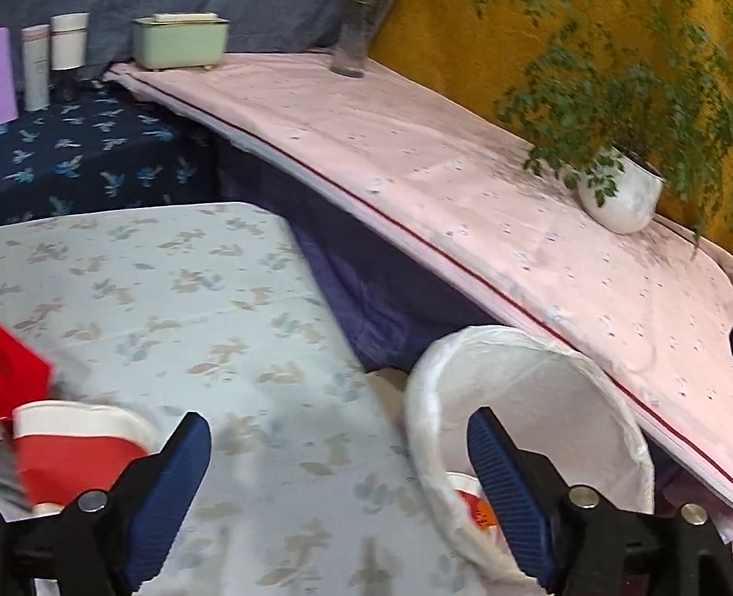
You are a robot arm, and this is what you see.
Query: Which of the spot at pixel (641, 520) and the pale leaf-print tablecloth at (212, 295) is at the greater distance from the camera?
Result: the pale leaf-print tablecloth at (212, 295)
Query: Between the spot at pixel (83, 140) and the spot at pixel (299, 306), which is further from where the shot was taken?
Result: the spot at pixel (83, 140)
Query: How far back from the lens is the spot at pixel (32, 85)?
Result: 0.581 m
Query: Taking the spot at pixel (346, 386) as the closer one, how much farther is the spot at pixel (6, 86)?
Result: 0.214 m
